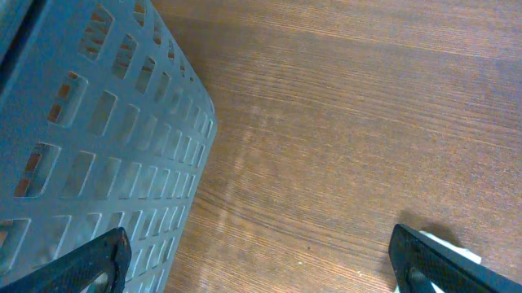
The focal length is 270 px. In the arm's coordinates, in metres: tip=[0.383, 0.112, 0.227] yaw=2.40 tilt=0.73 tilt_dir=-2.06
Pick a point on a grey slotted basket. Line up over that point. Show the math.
Grey slotted basket: at (108, 116)
Spot straight below the gripper: (304, 222)
Error right in the picture ≈ -0.099 m
Error up in the picture ≈ 0.065 m
Picture right, in the arm's axes = (cos(yaw), sin(yaw)) = (cos(2.40), sin(2.40)) = (-0.737, 0.675)
Picture up, in the arm's axes = (-sin(yaw), cos(yaw)) = (-0.675, -0.737)
Move = error right · picture right + error up · picture up = -0.099 · (-0.737, 0.675) + 0.065 · (-0.675, -0.737) = (0.029, -0.115) m
New position = tip + move = (0.383, 0.112) + (0.029, -0.115) = (0.412, -0.003) m
Distance to move = √(0.029² + (-0.115)²) = 0.119 m
Lined up already (within 0.02 m)? 0.119 ≥ 0.02, so no
